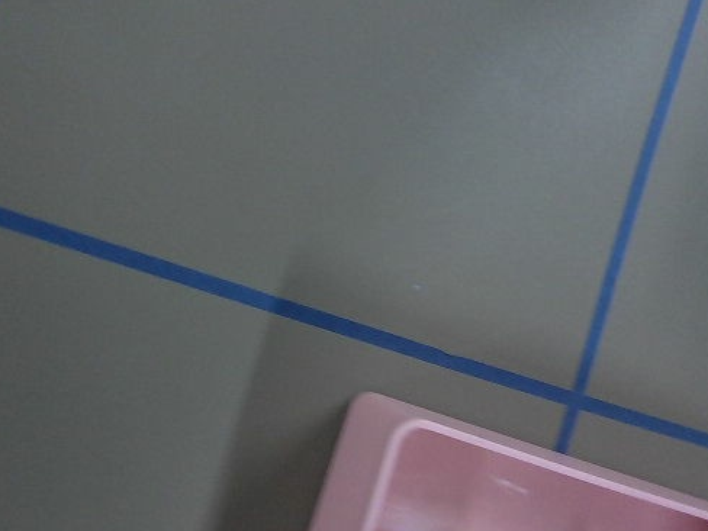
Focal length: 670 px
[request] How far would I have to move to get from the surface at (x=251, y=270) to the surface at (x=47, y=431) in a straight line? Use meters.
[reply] ~0.146 meters
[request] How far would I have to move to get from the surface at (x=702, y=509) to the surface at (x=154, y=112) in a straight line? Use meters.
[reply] ~0.379 meters
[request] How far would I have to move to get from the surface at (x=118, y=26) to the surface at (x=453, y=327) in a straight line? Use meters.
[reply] ~0.262 meters
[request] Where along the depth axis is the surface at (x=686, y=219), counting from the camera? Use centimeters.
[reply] ~46.3 centimeters
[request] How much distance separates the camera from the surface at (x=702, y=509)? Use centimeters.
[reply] ~37.6 centimeters
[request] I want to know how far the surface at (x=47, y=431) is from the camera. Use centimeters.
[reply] ~37.1 centimeters
